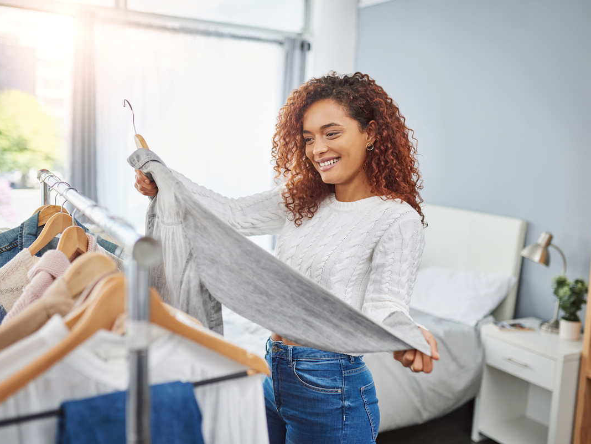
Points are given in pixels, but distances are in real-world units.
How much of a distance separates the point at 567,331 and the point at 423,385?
0.69m

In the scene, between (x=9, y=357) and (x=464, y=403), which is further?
(x=464, y=403)

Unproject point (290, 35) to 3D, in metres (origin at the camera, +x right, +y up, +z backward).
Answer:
(-0.04, 1.47, -4.07)

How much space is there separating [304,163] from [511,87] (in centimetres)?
194

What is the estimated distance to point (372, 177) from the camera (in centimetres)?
125

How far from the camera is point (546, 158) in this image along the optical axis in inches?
104

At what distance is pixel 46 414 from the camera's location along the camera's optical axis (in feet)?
1.93

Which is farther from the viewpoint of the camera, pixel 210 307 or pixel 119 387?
pixel 210 307

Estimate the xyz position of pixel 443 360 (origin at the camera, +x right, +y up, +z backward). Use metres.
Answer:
(0.69, -0.64, -2.41)

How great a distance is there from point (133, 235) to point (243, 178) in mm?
3460

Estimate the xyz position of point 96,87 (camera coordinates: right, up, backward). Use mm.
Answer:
(-1319, 885, -3369)

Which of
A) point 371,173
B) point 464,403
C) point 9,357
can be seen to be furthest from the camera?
point 464,403

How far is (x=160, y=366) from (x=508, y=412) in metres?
2.44

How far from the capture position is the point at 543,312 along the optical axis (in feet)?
8.86

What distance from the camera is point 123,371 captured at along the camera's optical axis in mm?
641

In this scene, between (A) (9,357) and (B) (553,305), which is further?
(B) (553,305)

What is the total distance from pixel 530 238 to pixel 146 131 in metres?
2.56

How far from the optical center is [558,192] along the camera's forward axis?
260 centimetres

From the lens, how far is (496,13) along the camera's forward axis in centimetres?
291

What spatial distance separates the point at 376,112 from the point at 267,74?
9.72ft

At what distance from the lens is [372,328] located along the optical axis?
3.04 feet

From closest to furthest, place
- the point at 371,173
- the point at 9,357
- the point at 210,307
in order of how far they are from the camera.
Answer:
the point at 9,357, the point at 210,307, the point at 371,173

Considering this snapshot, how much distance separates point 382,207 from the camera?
1.20m
